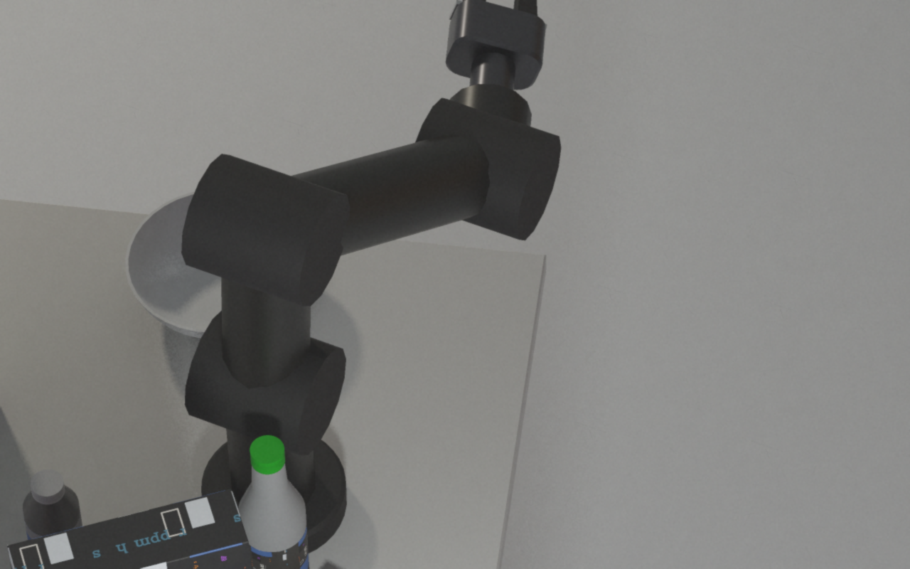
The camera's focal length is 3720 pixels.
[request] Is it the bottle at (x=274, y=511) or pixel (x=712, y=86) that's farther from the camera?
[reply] pixel (x=712, y=86)
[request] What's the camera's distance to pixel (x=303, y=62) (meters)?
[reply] 4.71
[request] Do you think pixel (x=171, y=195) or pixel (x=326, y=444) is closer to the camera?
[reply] pixel (x=326, y=444)
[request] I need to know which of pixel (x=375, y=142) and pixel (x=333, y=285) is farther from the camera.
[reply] pixel (x=375, y=142)
